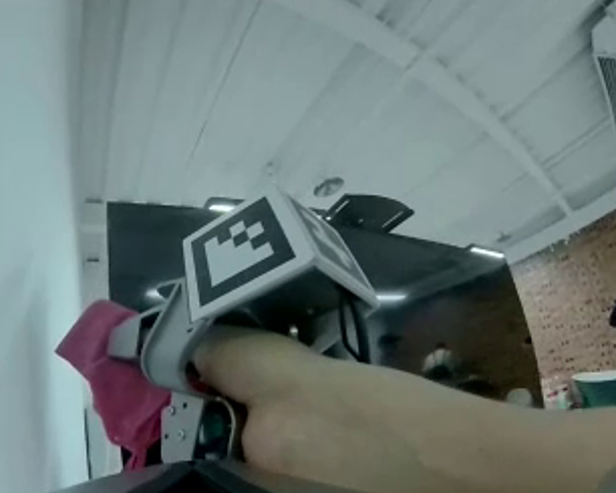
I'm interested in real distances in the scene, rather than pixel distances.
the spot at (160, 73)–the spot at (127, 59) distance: 0.6 feet
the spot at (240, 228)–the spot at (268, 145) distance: 6.3 feet
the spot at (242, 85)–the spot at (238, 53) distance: 0.6 feet
